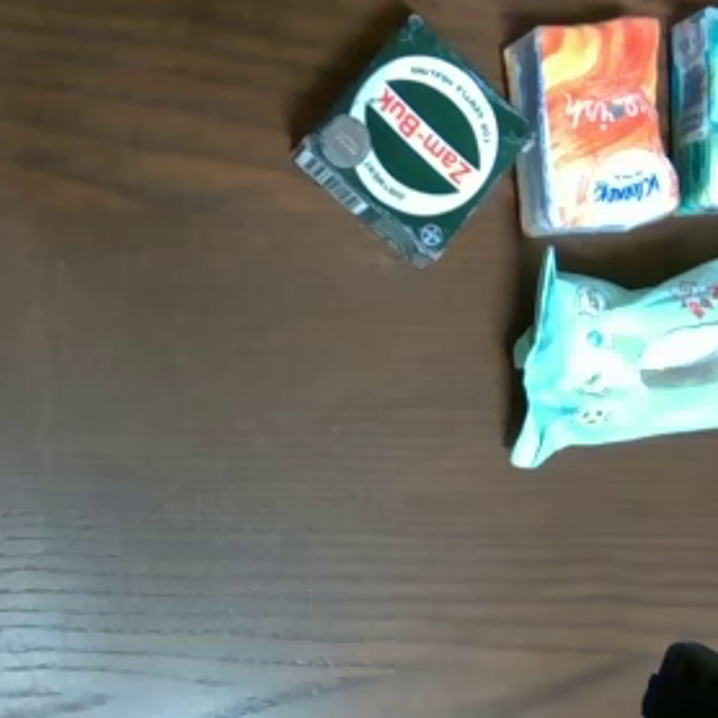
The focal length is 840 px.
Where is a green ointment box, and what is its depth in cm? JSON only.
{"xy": [422, 138], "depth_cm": 29.5}
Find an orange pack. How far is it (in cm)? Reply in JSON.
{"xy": [582, 71], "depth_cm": 29.7}
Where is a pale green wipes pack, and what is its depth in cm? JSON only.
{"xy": [657, 360], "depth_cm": 30.1}
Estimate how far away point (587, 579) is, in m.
0.343
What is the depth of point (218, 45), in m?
0.307
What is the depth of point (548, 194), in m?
0.302
